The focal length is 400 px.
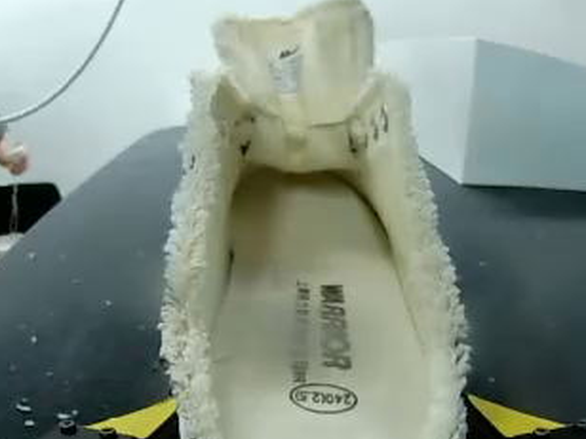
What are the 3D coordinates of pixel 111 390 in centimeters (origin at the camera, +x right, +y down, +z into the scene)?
(-7.0, 6.2, 13.1)

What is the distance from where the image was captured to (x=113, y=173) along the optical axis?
1.388ft

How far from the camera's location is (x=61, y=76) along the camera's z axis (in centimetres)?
135.8

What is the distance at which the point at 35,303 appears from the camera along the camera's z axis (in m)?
0.185

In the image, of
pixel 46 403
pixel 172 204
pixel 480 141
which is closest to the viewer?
pixel 46 403

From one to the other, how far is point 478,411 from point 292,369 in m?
0.053

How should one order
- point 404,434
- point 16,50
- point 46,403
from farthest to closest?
point 16,50 → point 46,403 → point 404,434

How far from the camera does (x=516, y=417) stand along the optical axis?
0.083 metres

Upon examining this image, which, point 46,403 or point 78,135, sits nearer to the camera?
point 46,403

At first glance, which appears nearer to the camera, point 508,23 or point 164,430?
point 164,430

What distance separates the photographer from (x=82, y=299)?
18.9 cm

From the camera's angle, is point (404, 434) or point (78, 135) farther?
point (78, 135)

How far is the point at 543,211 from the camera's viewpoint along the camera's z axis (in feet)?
0.992

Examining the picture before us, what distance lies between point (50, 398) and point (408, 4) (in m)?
1.621

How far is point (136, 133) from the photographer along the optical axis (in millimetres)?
1483

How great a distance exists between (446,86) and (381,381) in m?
0.361

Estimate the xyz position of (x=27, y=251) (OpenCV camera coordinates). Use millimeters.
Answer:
(-193, 17, 245)

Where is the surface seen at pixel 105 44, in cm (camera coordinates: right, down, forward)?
(-73.3, -69.2, 134.3)

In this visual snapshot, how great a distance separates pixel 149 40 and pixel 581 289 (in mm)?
1553

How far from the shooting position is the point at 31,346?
152 mm

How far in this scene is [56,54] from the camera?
51.85 inches

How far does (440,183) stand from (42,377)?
0.351 meters

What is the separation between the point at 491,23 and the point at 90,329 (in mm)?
1728
